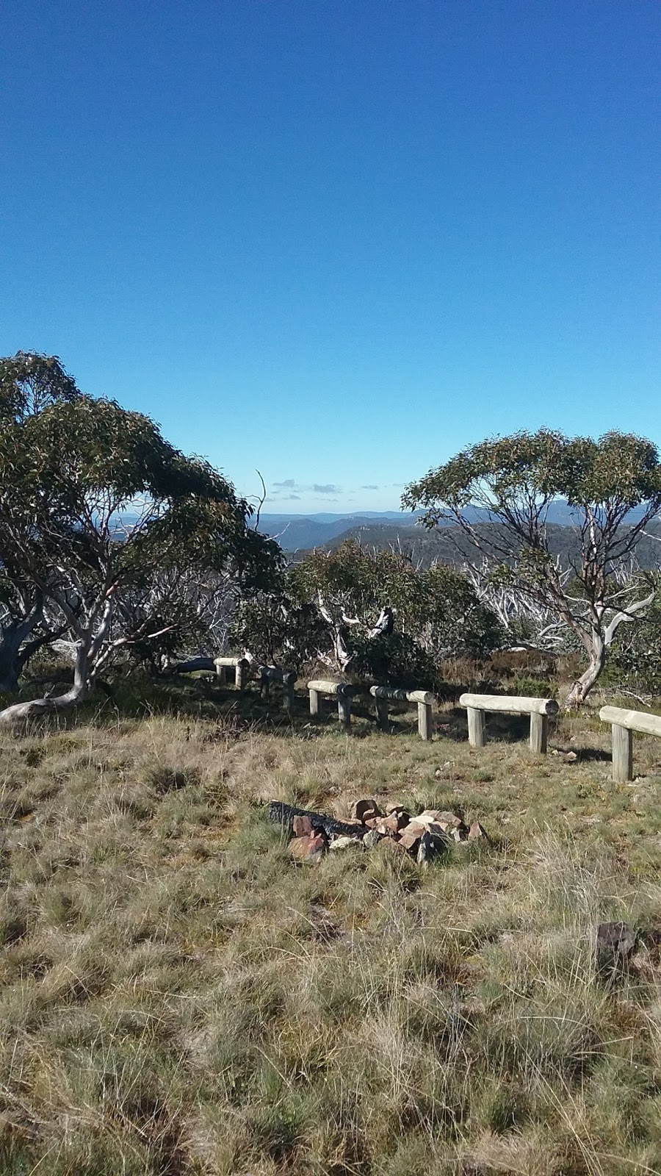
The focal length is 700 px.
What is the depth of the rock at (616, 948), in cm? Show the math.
Edges: (615, 921), (615, 967)
Physical size ≈ 25.0 cm
Apparent size = 967 - 921 = 46 px
Depth = focal length * physical size / apparent size = 700 * 25.0 / 46 = 380.4 cm
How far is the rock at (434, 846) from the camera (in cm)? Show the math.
Edges: (427, 830), (427, 866)
Physical size ≈ 27.5 cm
Apparent size = 866 - 830 = 36 px
Depth = focal length * physical size / apparent size = 700 * 27.5 / 36 = 534.7 cm
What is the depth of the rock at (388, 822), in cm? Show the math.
Edges: (371, 824), (408, 824)
Physical size ≈ 30.6 cm
Apparent size = 408 - 371 = 37 px
Depth = focal length * physical size / apparent size = 700 * 30.6 / 37 = 578.9 cm
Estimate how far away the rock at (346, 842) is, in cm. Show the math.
Edges: (328, 846), (363, 841)
Physical size ≈ 27.1 cm
Apparent size = sqrt((363 - 328)^2 + (846 - 841)^2) = 35 px
Depth = focal length * physical size / apparent size = 700 * 27.1 / 35 = 542.0 cm
